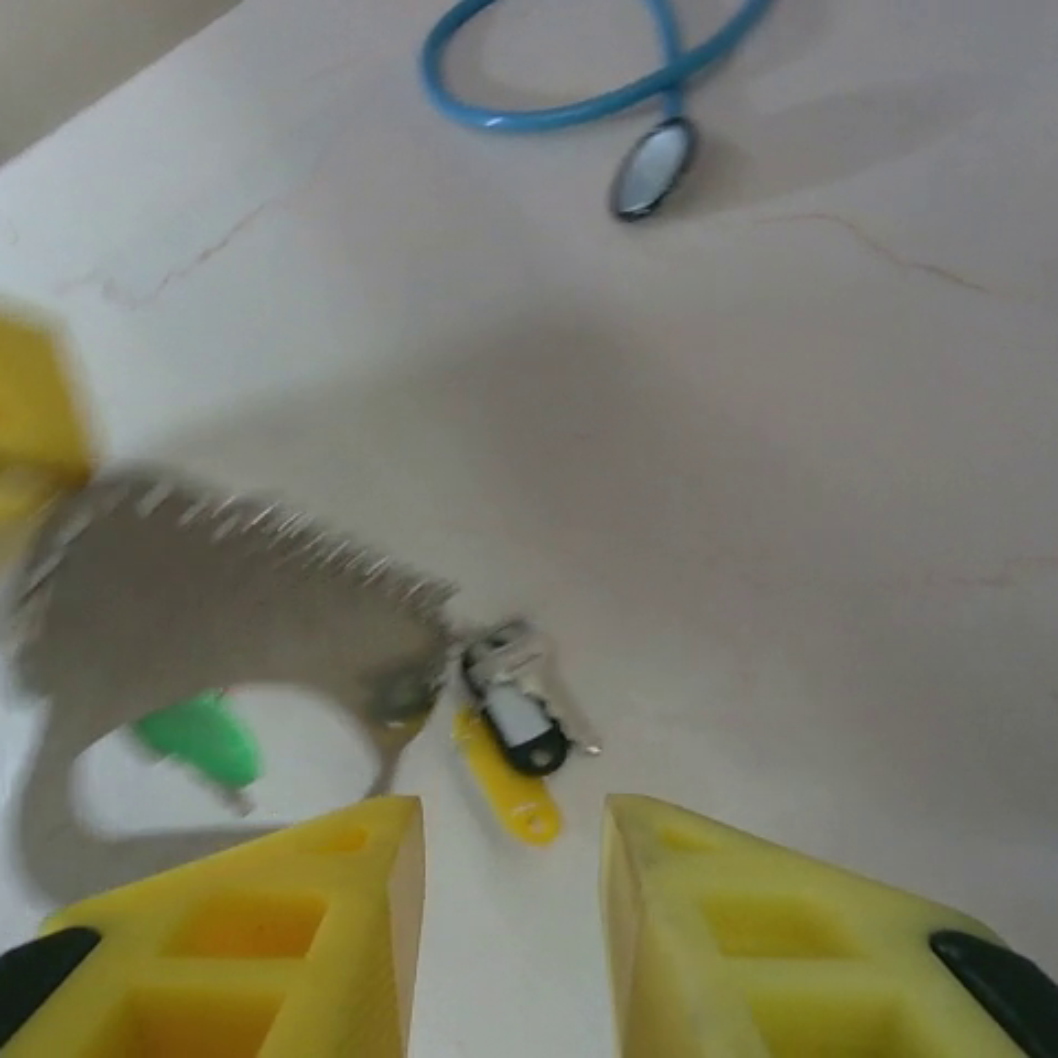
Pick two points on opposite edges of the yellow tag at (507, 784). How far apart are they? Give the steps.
Real size ≈ 4.8 cm
Edge pixels: (459, 712), (547, 844)
Apparent size = √((547 − 459)² + (844 − 712)²) = 159 px
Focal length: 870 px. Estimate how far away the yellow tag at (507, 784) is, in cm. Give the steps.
Depth = focal length × real size ÷ apparent size = 870 × 4.8 ÷ 159 = 26.3 cm
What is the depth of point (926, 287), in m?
0.30
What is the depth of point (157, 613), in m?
0.15
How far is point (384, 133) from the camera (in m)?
0.44
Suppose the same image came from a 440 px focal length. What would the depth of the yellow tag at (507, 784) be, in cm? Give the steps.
Depth = focal length × real size ÷ apparent size = 440 × 4.8 ÷ 159 = 13.3 cm
